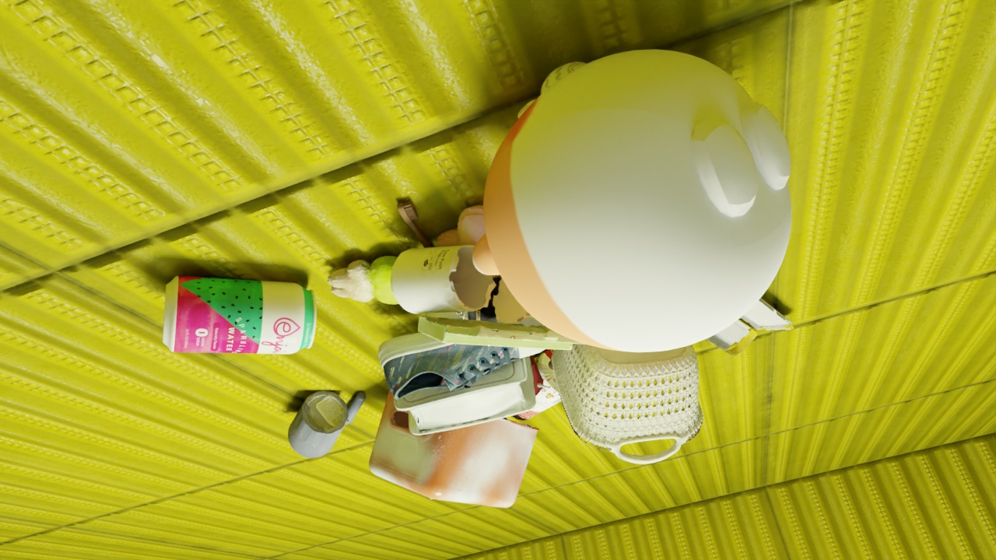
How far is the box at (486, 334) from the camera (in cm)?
81.7
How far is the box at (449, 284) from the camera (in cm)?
79.7
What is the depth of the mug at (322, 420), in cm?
123.0
